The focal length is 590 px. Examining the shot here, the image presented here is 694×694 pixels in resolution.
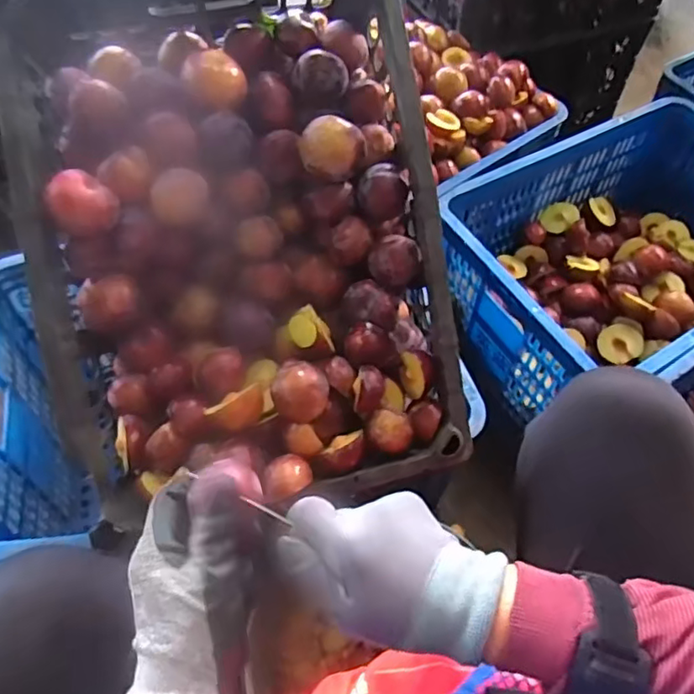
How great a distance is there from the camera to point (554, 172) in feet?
3.03

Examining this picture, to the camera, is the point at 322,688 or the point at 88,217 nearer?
the point at 322,688

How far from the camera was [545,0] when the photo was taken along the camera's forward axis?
981 millimetres

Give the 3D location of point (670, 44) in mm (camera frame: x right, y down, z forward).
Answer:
(907, -848, 1577)

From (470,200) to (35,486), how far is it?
69.5cm

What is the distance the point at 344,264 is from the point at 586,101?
1009 millimetres

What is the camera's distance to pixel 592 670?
1.008 ft

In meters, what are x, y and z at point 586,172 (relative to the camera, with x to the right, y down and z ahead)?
(0.409, -0.298, 0.976)

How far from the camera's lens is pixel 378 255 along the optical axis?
57.8 cm

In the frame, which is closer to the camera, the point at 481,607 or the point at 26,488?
the point at 481,607

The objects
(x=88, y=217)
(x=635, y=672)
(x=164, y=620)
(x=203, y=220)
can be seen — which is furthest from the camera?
(x=203, y=220)

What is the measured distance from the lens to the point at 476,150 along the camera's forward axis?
883 mm

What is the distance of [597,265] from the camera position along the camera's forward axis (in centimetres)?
93.0

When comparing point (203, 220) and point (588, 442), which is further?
point (203, 220)

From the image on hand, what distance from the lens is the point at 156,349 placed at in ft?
1.95

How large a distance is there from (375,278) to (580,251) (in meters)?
0.51

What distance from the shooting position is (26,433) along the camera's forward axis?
2.513 ft

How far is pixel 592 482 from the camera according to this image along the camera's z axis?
1.634 ft

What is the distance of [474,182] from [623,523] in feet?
1.77

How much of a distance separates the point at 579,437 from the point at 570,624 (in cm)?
21.8

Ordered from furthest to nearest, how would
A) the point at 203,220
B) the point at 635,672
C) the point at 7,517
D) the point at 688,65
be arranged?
1. the point at 688,65
2. the point at 7,517
3. the point at 203,220
4. the point at 635,672

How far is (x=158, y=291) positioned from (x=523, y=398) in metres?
0.53

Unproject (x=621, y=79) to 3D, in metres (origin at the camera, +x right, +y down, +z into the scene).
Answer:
(0.623, -0.608, 1.283)
